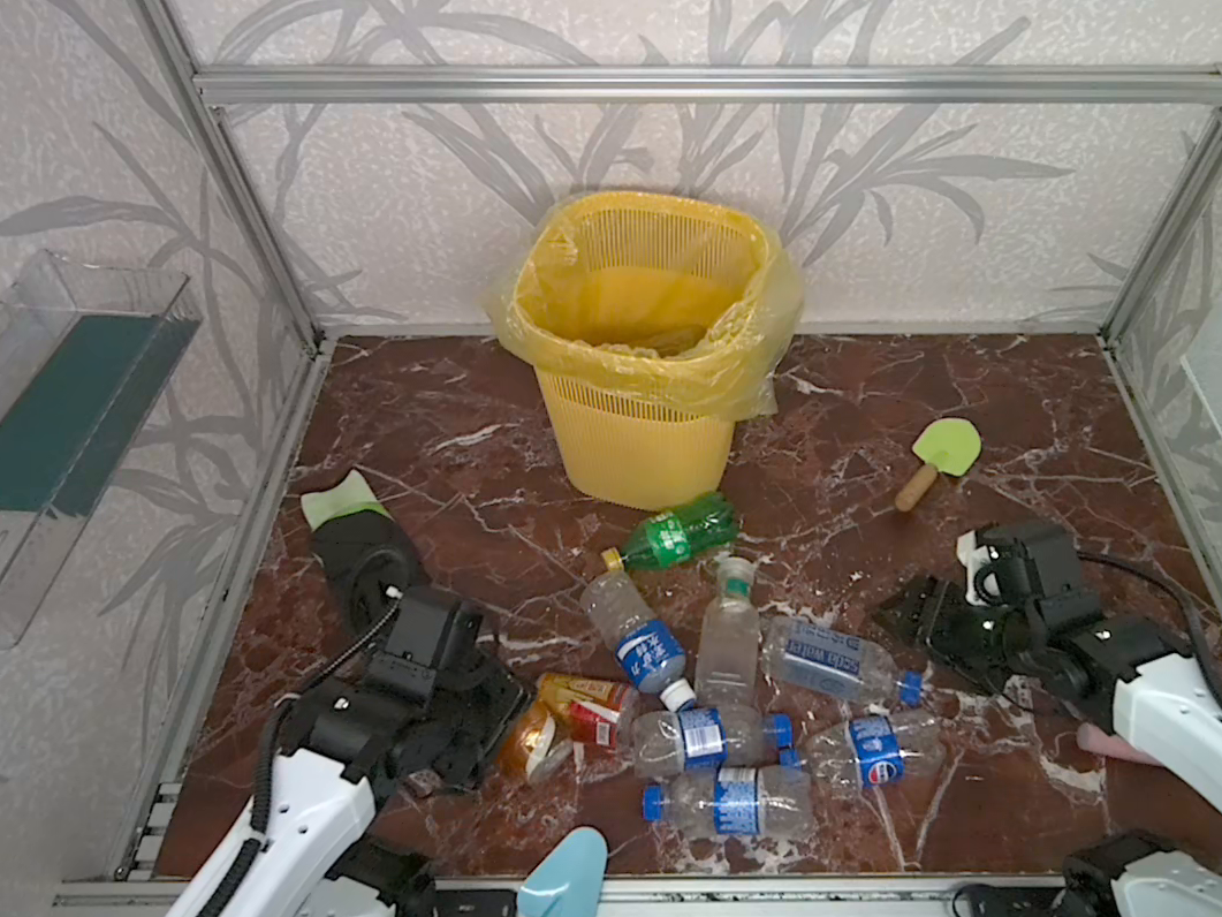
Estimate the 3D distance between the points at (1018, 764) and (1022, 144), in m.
0.726
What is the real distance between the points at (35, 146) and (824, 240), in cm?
88.5
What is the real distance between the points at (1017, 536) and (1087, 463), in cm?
49.9
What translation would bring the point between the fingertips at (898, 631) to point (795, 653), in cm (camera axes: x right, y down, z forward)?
-10.3, 2.5, 1.0
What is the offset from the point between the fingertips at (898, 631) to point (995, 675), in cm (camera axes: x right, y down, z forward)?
4.6, 0.1, -13.6
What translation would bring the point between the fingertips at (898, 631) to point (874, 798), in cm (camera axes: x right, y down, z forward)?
-3.0, 15.6, -2.6
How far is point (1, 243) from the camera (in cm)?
72.2
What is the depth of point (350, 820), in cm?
53.0
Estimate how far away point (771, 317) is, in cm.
82.5
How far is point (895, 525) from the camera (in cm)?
104.0
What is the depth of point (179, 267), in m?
0.989
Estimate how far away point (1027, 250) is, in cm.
119.9
